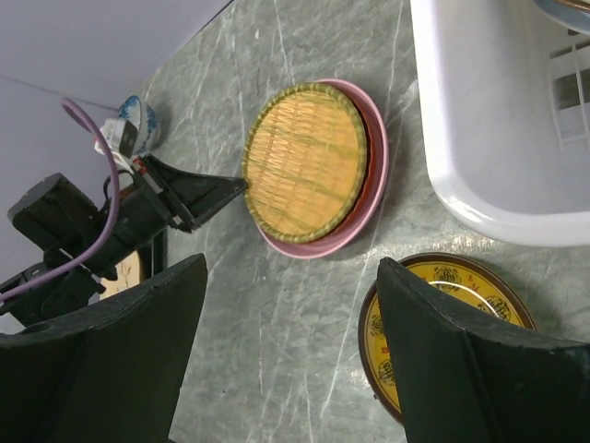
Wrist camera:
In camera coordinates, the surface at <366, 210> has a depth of 0.353 m.
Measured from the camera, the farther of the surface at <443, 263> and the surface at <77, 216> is the surface at <77, 216>.
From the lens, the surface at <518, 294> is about 0.274 m away.
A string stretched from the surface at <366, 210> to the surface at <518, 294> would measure 0.145 m.
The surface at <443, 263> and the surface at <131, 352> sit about 0.265 m from each other.
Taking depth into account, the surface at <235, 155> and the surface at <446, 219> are 0.333 m apart.
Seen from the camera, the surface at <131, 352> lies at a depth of 0.086 m.
